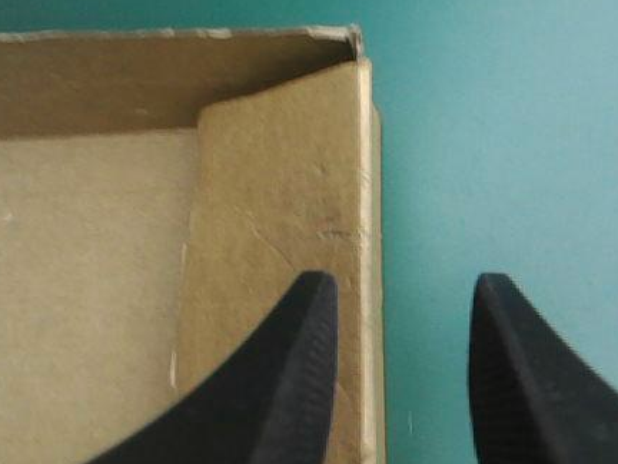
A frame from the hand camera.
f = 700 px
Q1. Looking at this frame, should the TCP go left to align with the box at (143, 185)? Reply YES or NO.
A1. YES

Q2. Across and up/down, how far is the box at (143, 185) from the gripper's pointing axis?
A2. left: 13.0 centimeters, down: 7.7 centimeters

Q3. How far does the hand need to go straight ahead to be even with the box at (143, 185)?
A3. around 22.5 centimeters

